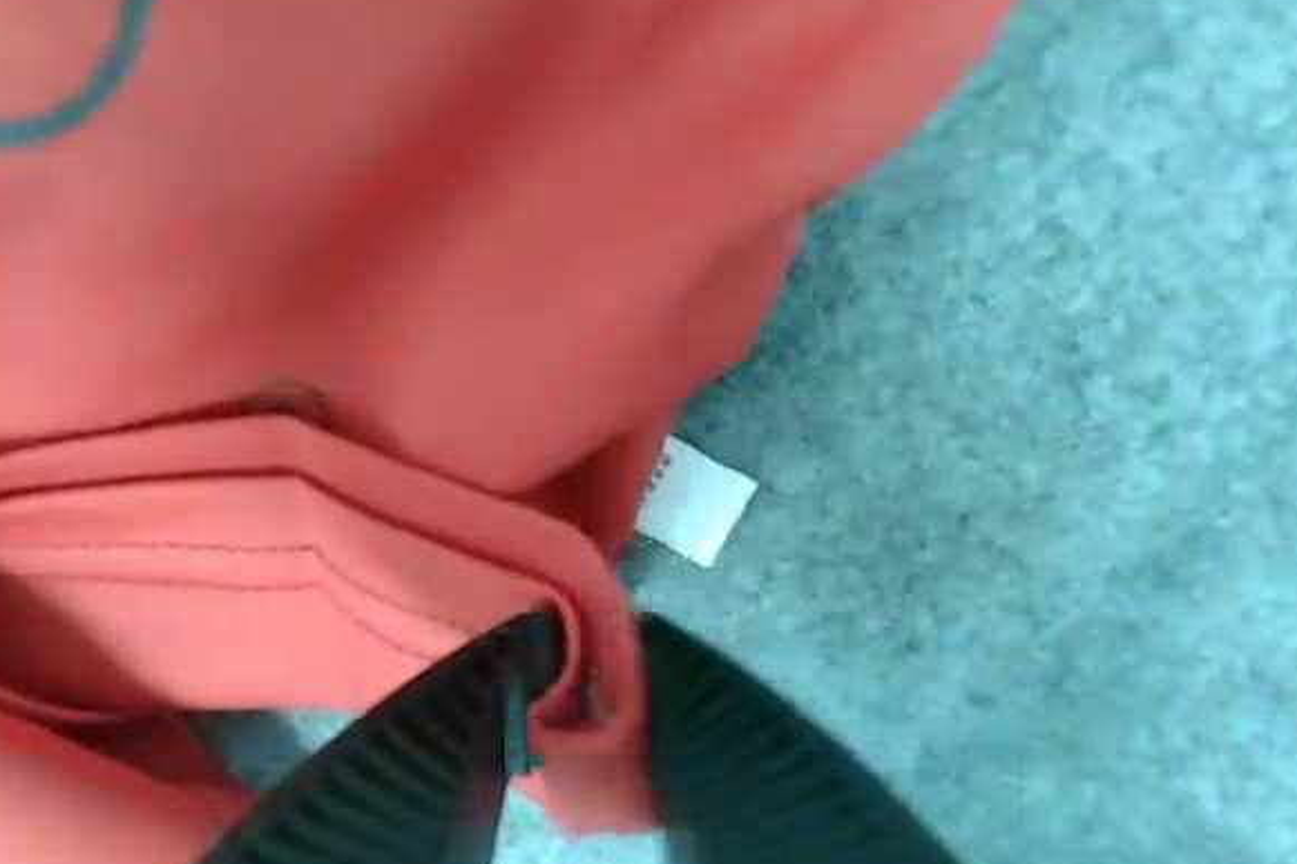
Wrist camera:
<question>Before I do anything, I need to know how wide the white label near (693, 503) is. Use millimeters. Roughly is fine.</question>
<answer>14 mm</answer>
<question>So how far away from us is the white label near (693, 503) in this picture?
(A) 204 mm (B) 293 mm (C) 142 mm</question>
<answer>C</answer>
